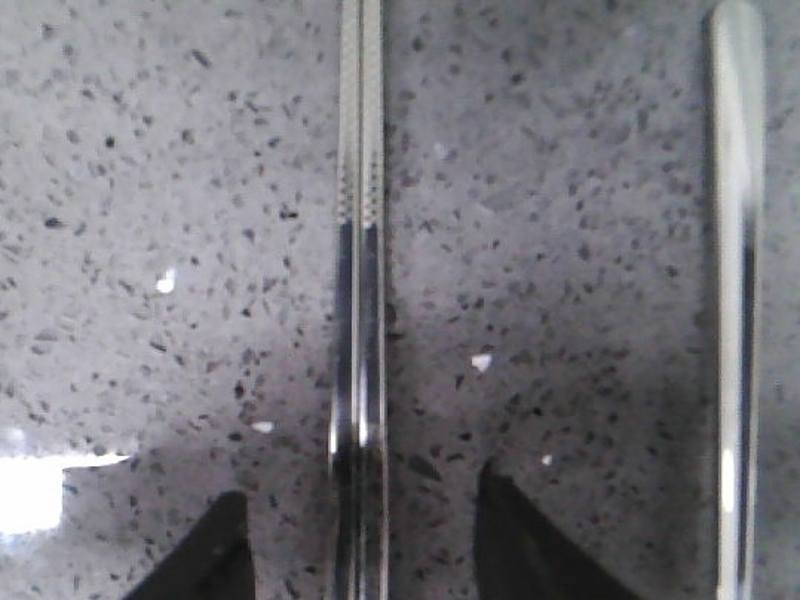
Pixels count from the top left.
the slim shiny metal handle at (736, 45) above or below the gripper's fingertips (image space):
above
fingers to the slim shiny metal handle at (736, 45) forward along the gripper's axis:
1.7 inches
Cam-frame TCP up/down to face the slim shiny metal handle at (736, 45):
up
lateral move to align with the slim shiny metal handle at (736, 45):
right: 2.6 inches
